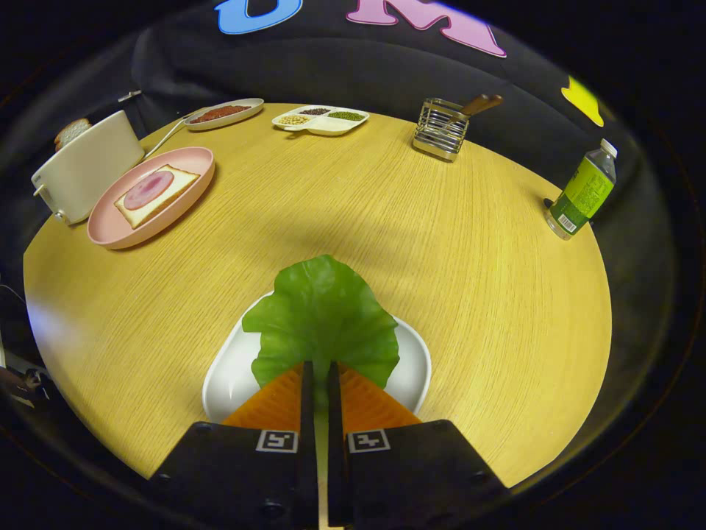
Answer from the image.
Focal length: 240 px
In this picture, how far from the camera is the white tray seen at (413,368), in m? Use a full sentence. The white tray seen at (413,368) lies at roughly 0.157 m from the camera.
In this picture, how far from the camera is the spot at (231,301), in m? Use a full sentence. The spot at (231,301) lies at roughly 0.185 m from the camera.
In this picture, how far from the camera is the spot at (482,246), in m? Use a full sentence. The spot at (482,246) lies at roughly 0.236 m from the camera.
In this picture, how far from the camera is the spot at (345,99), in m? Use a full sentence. The spot at (345,99) lies at roughly 0.463 m from the camera.
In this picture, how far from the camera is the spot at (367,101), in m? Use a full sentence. The spot at (367,101) lies at roughly 0.451 m from the camera.
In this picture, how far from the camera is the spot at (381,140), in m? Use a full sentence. The spot at (381,140) lies at roughly 0.351 m from the camera.
